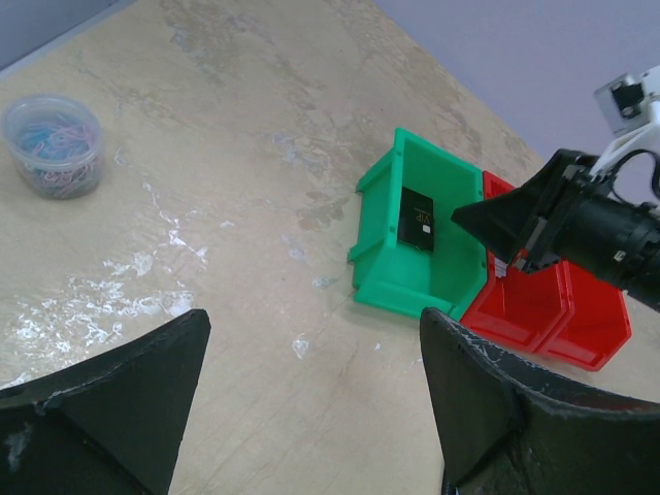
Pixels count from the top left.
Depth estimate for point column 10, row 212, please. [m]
0.299
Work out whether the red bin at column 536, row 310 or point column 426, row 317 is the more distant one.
red bin at column 536, row 310
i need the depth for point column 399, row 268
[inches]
17.9
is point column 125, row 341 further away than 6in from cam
Yes.
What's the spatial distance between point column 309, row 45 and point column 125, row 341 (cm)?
41.7
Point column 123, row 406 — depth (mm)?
86
